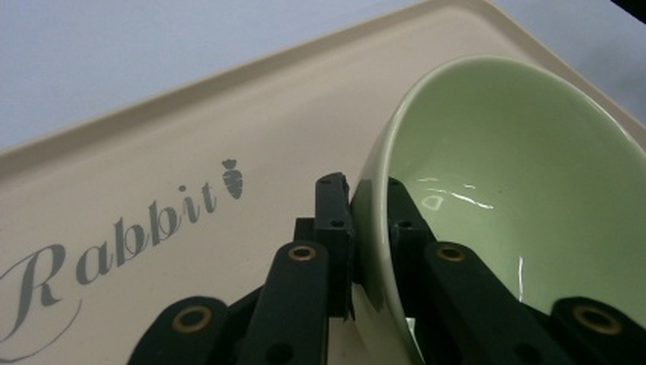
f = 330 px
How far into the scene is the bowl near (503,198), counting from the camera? approx. 138 millimeters
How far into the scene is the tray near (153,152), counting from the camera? approx. 145 millimeters
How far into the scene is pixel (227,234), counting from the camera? approx. 136 millimeters
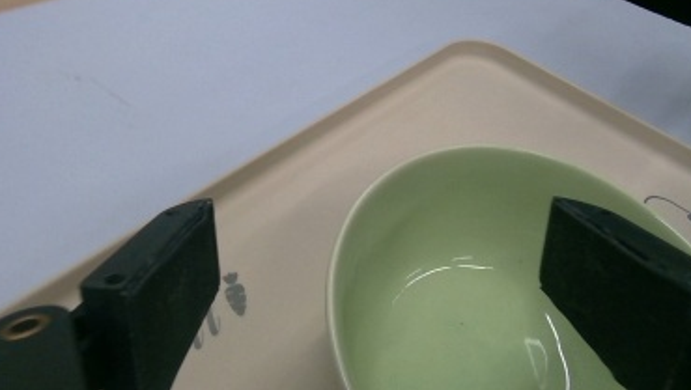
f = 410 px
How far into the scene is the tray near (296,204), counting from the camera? approx. 205 millimeters
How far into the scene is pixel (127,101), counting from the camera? approx. 239 millimeters
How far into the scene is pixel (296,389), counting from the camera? approx. 152 millimeters
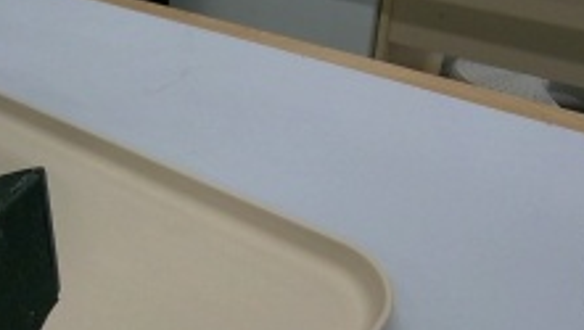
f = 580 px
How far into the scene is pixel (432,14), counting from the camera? approx. 1430 millimeters
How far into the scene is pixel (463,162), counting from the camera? approx. 340 millimeters
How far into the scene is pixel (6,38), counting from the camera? approx. 480 millimeters
